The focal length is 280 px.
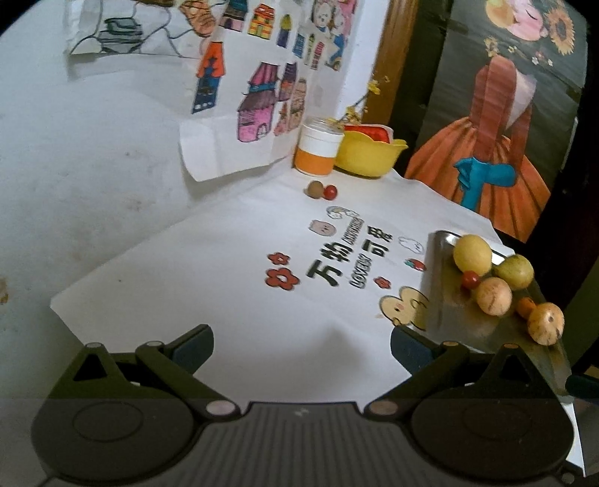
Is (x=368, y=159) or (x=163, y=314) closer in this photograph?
(x=163, y=314)

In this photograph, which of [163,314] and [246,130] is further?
[246,130]

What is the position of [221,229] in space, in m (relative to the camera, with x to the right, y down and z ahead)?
(-0.087, -0.033, 0.291)

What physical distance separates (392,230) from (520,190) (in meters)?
0.816

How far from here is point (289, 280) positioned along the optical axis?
24.9 centimetres

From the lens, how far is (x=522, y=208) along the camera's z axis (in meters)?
0.808

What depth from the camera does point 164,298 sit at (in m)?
0.192

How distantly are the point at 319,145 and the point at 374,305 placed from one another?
1.164 feet

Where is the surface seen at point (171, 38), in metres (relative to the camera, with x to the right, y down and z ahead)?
(-0.111, -0.189, 0.160)

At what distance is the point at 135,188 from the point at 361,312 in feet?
0.756

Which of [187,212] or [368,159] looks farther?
[368,159]

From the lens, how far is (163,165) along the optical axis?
0.765ft

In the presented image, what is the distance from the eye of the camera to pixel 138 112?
17.7 cm

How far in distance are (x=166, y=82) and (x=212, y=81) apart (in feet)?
0.204

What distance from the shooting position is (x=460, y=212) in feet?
1.964

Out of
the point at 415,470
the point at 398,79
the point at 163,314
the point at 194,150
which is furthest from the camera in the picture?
the point at 398,79

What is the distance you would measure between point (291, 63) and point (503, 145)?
84.4cm

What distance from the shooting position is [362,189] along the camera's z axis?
530mm

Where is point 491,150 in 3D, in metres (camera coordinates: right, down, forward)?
(0.674, -0.387, 0.761)

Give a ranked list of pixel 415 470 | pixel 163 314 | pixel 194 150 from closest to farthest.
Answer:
pixel 415 470
pixel 163 314
pixel 194 150

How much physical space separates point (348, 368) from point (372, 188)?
0.452 meters

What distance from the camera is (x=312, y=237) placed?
326 millimetres

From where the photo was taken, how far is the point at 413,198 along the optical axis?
576 millimetres
